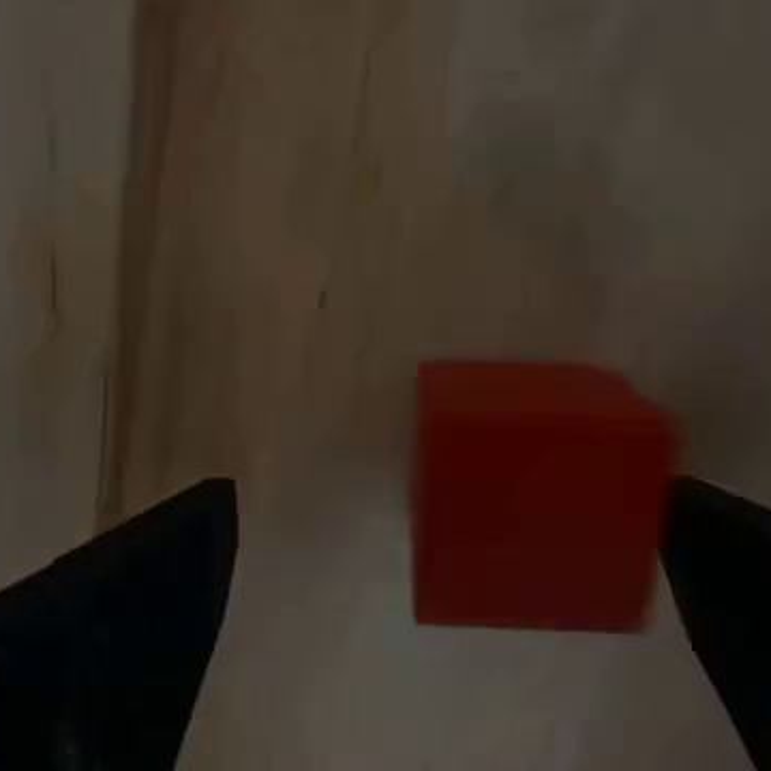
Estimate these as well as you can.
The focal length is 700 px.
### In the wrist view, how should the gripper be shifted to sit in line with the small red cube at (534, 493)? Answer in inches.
right 0.3 inches and up 0.7 inches

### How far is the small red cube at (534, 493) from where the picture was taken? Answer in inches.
approximately 3.2 inches

